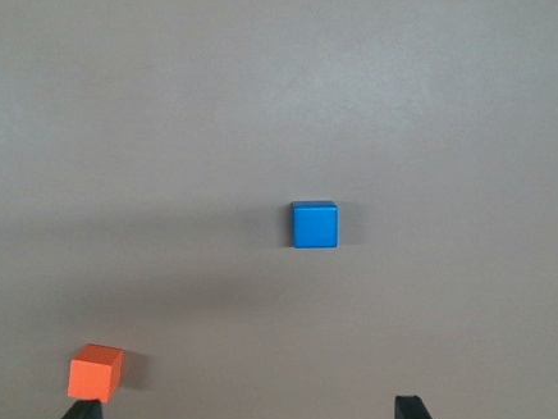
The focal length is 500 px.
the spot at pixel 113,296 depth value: 62.8 cm
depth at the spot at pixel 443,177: 60.5 cm
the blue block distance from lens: 56.6 cm
